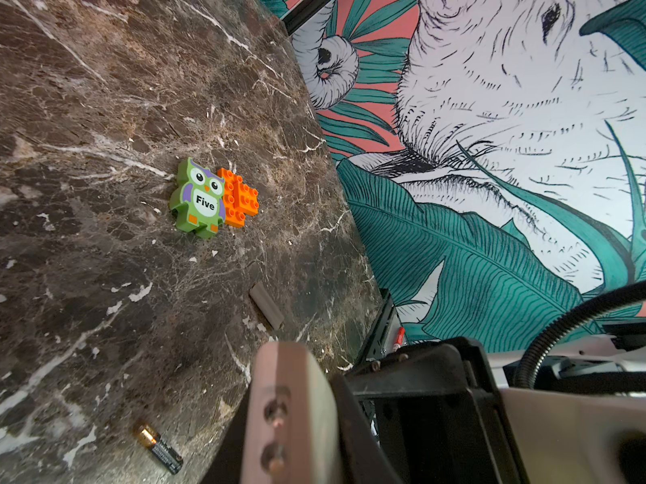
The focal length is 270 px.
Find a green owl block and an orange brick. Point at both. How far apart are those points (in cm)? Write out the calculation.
Green owl block: at (199, 199), depth ≈ 27.3 cm
Orange brick: at (241, 199), depth ≈ 32.4 cm
Offset across the image ≈ 3.2 cm
Depth offset = 32.4 − 27.3 = 5.1 cm
Total distance = √(offset across the image² + depth offset²) = √(3.2² + 5.1²) = 6.0 cm
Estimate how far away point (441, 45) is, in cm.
60.0
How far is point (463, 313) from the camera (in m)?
0.680
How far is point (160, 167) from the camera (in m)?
0.268
